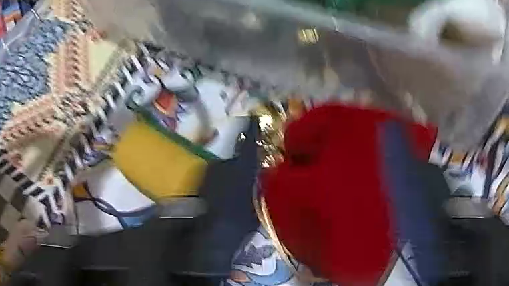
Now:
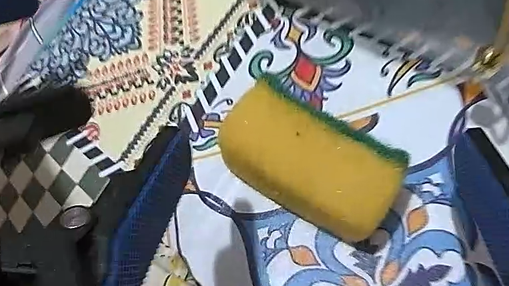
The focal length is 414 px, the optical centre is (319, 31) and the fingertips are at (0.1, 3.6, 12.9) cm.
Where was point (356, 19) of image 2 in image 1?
[203, 56]
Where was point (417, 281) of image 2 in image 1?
[251, 258]
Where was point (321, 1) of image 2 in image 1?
[178, 43]
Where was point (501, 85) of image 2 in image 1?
[321, 99]
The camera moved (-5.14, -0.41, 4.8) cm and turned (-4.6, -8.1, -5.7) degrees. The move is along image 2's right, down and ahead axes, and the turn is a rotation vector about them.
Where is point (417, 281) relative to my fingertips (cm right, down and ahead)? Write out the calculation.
In image 1: (251, 258)
Lens distortion: too large to triangulate
Depth ≈ 12.6 cm
Right of the camera ≈ 3.5 cm
Down from the camera ≈ 9.0 cm
From the fingertips = (right, down, depth) - fingertips = (3.5, 9.0, 12.6) - (0.1, 3.6, 12.9) = (3.4, 5.4, -0.3) cm
Between the fingers? no
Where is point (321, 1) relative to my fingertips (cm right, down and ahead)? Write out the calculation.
In image 1: (178, 43)
Lens distortion: too large to triangulate
Depth ≈ 19.0 cm
Right of the camera = (x - centre x) × depth / focal length = (321 - 319) × 19.0 / 414 = 0.1 cm
Down from the camera = (y - centre y) × depth / focal length = (1 - 31) × 19.0 / 414 = -1.4 cm
From the fingertips = (right, down, depth) - fingertips = (0.1, -1.4, 19.0) - (0.1, 3.6, 12.9) = (0.0, -5.0, 6.1) cm
Between the fingers? no
